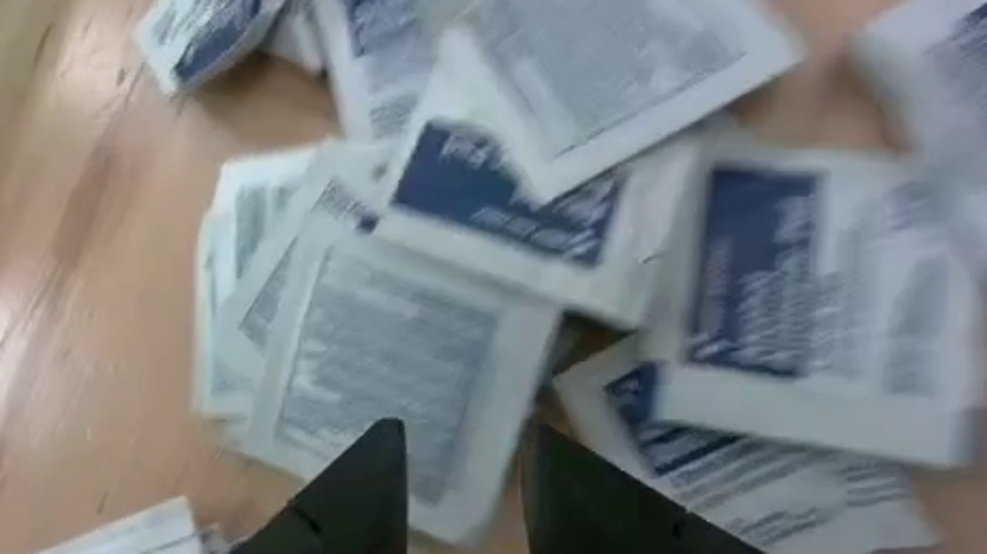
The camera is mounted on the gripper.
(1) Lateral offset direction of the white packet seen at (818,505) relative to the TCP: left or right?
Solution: right
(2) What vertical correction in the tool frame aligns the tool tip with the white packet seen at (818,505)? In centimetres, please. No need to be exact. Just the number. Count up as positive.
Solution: -1
